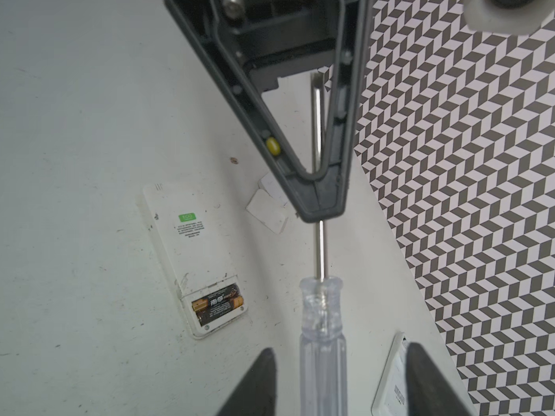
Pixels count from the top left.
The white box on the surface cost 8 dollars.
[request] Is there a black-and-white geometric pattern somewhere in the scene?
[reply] Yes, a black-and-white geometric pattern covers the right side of the scene.
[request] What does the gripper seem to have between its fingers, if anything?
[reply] A clear-handled screwdriver
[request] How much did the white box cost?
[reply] The white box cost 8 dollars.
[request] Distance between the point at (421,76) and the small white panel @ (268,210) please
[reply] 456 millimetres
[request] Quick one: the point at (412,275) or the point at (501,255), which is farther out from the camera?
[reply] the point at (412,275)
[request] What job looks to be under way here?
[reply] A tool seems to be getting put into or taken out of a dark triangular frame.
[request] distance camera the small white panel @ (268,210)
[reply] 371 millimetres
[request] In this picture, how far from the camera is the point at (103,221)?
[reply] 251 millimetres
